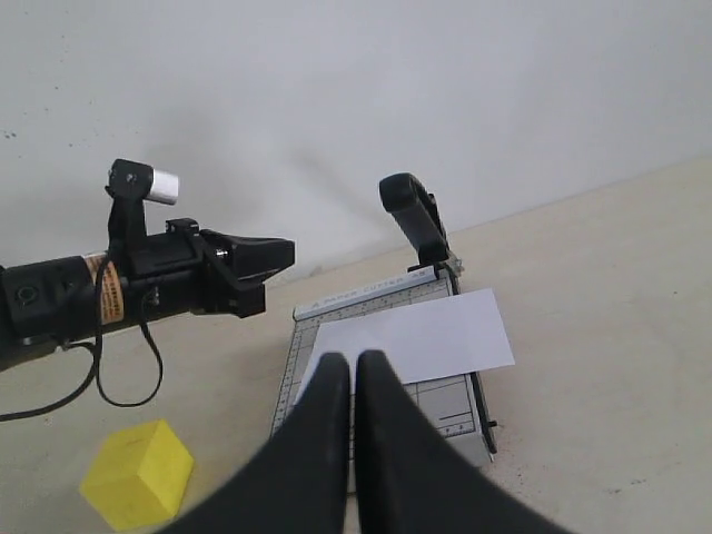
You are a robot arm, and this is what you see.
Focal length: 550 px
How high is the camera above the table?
348 millimeters
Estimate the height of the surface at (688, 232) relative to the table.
0 millimeters
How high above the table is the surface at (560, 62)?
163 millimeters
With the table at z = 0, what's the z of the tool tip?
269 millimeters
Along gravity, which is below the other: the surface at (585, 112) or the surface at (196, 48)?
The surface at (585, 112)
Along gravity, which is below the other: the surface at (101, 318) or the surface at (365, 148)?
The surface at (365, 148)
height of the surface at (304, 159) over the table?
160 millimeters
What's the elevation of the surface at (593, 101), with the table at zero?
108 millimeters
